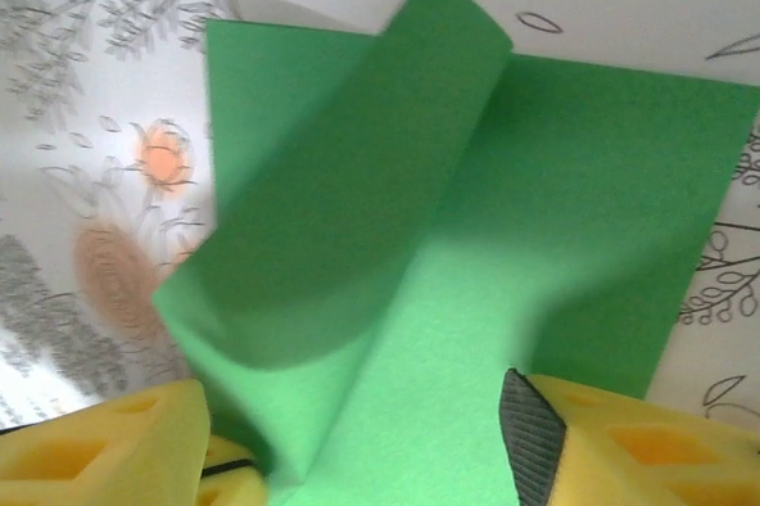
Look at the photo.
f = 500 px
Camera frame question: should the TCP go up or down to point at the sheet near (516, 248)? Up
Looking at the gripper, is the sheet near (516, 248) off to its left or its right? Right
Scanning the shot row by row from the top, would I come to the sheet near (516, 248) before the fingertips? Yes
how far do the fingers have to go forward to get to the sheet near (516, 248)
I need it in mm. About 12 mm
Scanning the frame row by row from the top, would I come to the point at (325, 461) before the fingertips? No
